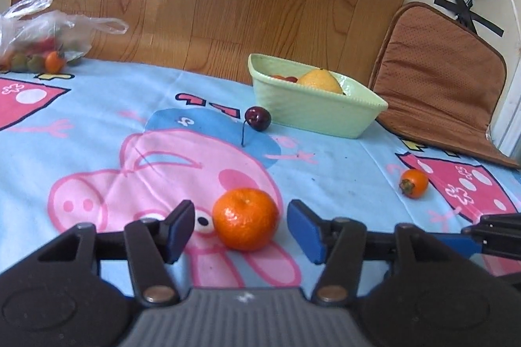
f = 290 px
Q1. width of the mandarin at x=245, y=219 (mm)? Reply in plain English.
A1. A grasp on the mandarin at x=245, y=219 requires a jaw opening of about 37 mm.

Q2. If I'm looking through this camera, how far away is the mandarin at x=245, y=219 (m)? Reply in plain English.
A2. The mandarin at x=245, y=219 has a depth from the camera of 0.151 m.

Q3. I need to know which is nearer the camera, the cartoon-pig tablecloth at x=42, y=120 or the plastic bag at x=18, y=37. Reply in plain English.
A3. Of the cartoon-pig tablecloth at x=42, y=120 and the plastic bag at x=18, y=37, the one in front from the camera's view is the cartoon-pig tablecloth.

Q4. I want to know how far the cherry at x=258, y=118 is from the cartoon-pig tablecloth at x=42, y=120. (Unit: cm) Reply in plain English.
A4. The direct distance between the cherry at x=258, y=118 and the cartoon-pig tablecloth at x=42, y=120 works out to 21.4 cm.

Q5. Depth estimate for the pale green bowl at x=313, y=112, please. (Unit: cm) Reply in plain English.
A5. In camera coordinates, the pale green bowl at x=313, y=112 has a depth of 31.3 cm.

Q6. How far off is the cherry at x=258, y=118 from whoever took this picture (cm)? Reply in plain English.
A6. The z-distance from the camera to the cherry at x=258, y=118 is 29.5 cm.

